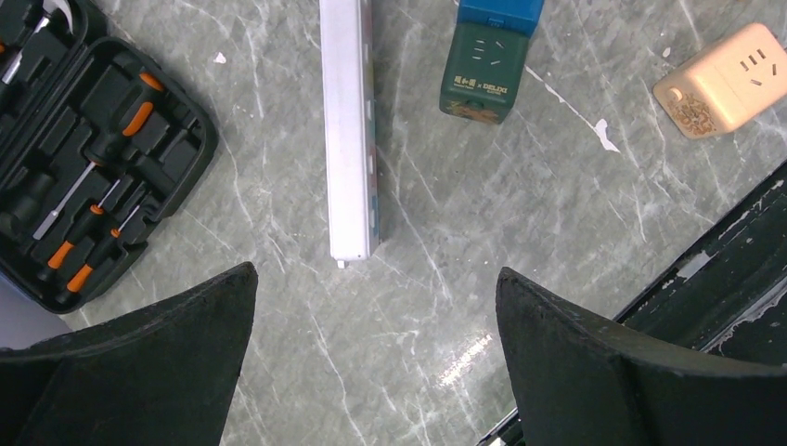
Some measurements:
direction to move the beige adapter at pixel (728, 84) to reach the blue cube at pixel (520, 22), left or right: left
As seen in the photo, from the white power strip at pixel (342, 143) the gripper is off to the right.
